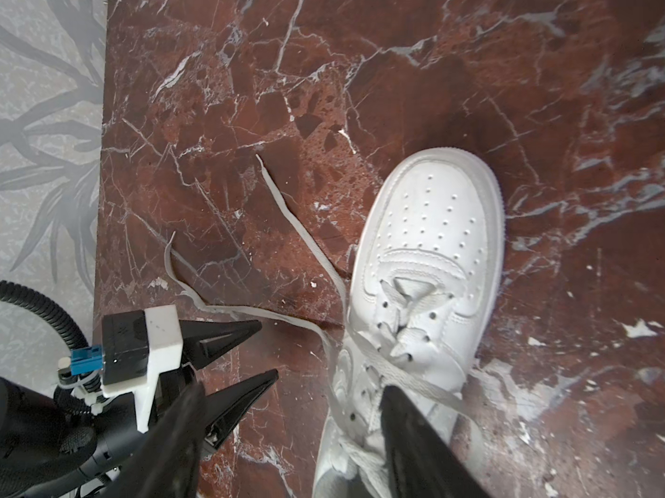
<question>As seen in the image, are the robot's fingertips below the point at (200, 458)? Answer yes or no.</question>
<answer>no</answer>
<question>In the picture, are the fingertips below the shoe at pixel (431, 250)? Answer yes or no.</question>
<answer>yes</answer>
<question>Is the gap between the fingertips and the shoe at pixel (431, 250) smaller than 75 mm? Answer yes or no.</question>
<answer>no</answer>
